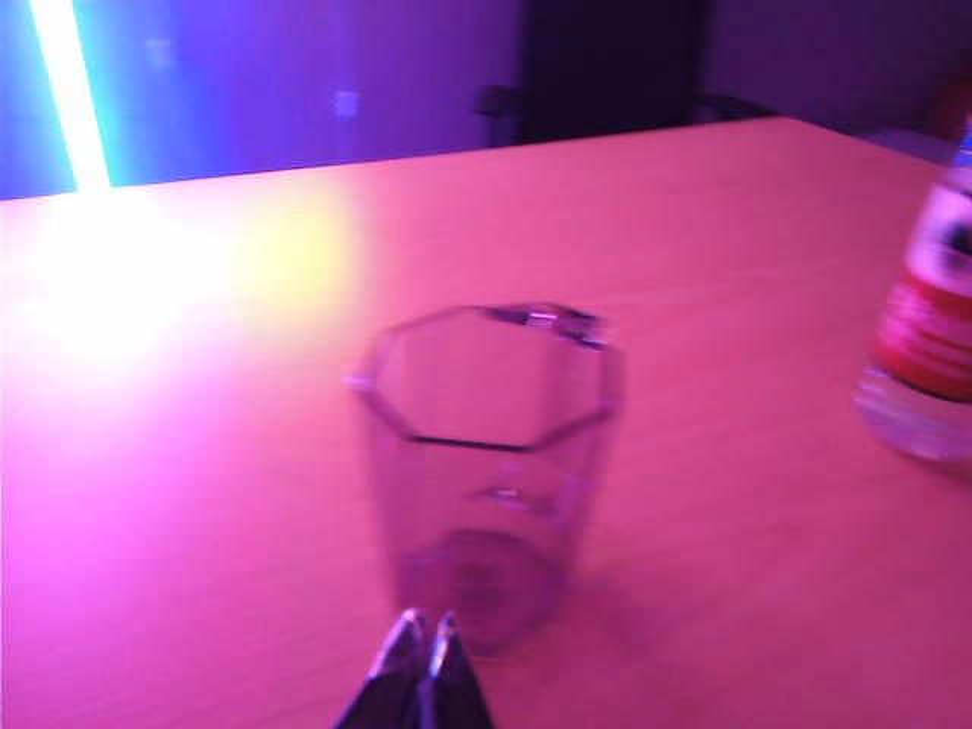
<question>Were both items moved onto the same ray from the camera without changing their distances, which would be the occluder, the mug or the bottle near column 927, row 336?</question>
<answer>the mug</answer>
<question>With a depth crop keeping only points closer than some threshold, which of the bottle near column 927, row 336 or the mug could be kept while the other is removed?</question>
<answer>the mug</answer>
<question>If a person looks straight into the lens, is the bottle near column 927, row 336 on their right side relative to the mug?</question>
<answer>no</answer>
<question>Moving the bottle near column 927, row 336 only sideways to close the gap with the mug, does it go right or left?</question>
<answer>left</answer>
